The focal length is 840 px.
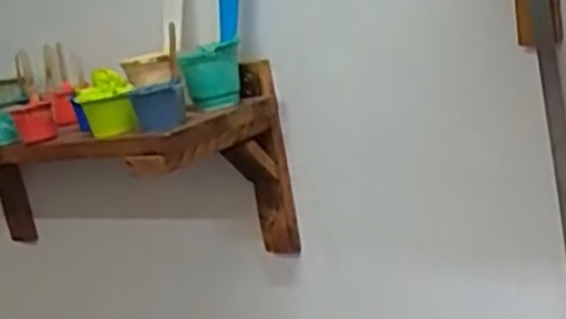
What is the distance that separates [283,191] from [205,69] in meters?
0.183

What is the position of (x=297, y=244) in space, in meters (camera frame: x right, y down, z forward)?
(0.018, 0.109, 1.080)

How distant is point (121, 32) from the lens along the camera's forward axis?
1.471m

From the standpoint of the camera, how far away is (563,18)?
0.808 metres

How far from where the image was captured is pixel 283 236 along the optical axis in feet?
3.570

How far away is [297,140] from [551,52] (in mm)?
377

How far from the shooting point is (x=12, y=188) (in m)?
1.484

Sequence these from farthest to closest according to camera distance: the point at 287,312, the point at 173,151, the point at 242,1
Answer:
the point at 287,312
the point at 242,1
the point at 173,151

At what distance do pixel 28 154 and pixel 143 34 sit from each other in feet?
1.461

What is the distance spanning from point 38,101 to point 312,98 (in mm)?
352

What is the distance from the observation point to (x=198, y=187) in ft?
6.283

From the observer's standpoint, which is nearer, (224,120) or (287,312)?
(224,120)

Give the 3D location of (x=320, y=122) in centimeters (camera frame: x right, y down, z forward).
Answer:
(4.9, -4.9, 110.2)

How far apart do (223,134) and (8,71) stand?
1.485 feet

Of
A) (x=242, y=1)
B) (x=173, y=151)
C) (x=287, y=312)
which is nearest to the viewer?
(x=173, y=151)

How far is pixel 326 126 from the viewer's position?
43.47 inches

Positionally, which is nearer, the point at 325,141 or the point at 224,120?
the point at 224,120

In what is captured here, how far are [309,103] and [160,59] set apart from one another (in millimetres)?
199

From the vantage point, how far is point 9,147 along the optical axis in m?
1.100

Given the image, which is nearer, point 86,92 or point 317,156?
point 86,92

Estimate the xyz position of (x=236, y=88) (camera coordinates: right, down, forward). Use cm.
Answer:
(-5.7, -8.7, 103.0)

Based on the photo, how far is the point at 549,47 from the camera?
2.661 feet

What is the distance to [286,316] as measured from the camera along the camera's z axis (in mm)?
1419
